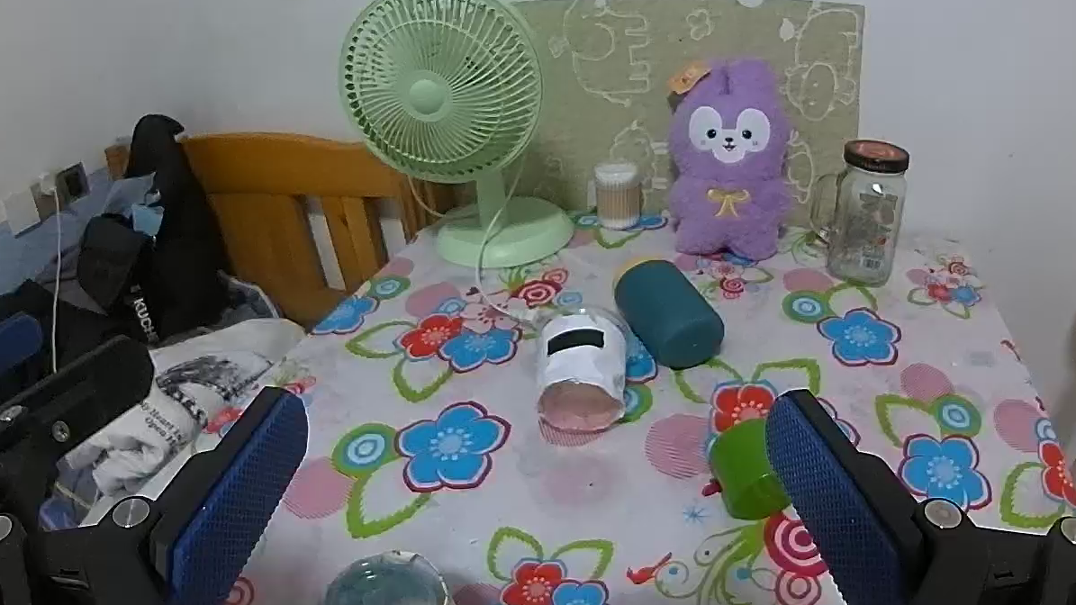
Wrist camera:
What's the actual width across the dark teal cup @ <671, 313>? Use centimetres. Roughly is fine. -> about 6 cm
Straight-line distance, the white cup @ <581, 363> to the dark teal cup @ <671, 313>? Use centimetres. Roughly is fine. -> about 10 cm
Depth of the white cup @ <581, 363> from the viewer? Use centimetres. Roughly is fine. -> about 37 cm
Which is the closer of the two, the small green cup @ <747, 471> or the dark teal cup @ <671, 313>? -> the small green cup
